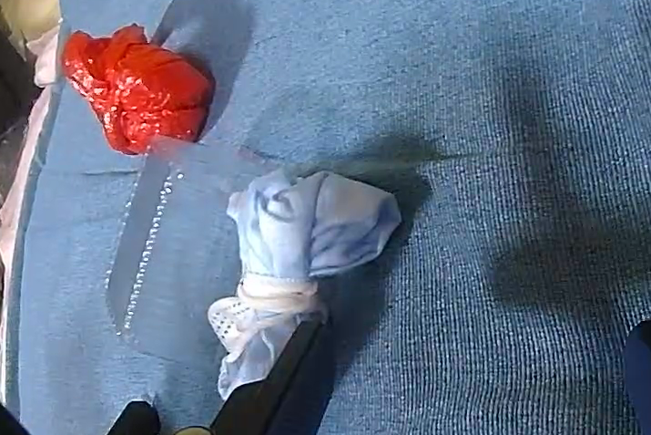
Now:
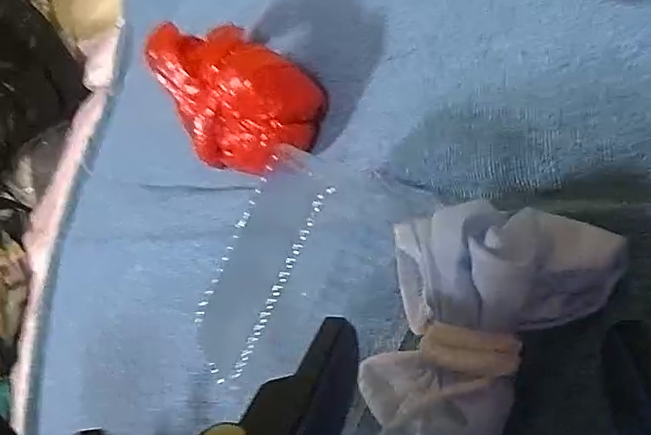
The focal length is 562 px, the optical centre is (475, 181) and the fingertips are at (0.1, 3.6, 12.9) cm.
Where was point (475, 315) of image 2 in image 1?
[269, 265]
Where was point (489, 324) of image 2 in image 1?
[280, 272]
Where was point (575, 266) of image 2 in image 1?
[348, 221]
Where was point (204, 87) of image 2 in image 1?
[108, 87]
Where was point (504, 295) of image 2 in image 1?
[288, 247]
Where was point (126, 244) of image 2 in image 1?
[70, 229]
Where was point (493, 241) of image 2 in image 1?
[274, 203]
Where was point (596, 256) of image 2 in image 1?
[364, 211]
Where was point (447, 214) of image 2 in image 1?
[252, 182]
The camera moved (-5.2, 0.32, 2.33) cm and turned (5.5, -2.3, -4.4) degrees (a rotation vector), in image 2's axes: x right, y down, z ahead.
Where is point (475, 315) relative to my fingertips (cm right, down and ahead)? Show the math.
In image 1: (269, 265)
Lens distortion: too large to triangulate
Depth by eye ≈ 12.1 cm
Right of the camera = (x - centre x) * depth / focal length = (475 - 475) * 12.1 / 562 = 0.0 cm
Down from the camera = (y - centre y) * depth / focal length = (315 - 181) * 12.1 / 562 = 2.9 cm
Offset = (right, down, depth) - fingertips = (0.0, 2.9, 12.1) - (0.1, 3.6, 12.9) = (-0.1, -0.7, -0.8) cm
Would the fingertips close on that exact spot? yes
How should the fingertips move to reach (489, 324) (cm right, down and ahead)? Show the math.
In image 1: (280, 272)
Lens distortion: small
Without the rotation = (280, 272) rotated by (-5.5, 2.3, 4.4) degrees = (293, 312)
Parallax in x = 293 - 489 = -196 px
Pixels from centre = 293 - 475 = -182 px
Depth = (focal length * move right - pixels from centre * move ahead) / parallax = (562 * (-5.2) - (-182) * 2.33) / (-196) = (-2922.4 - (-424.06)) / (-196) = -2498.34 / (-196) = 12.7 cm
Right of the camera = (x - centre x) * depth / focal length = (489 - 475) * 12.7 / 562 = 0.3 cm
Down from the camera = (y - centre y) * depth / focal length = (324 - 181) * 12.7 / 562 = 3.2 cm
Offset = (right, down, depth) - fingertips = (0.3, 3.2, 12.7) - (0.1, 3.6, 12.9) = (0.2, -0.4, -0.2) cm
Would the fingertips close on that exact spot? yes
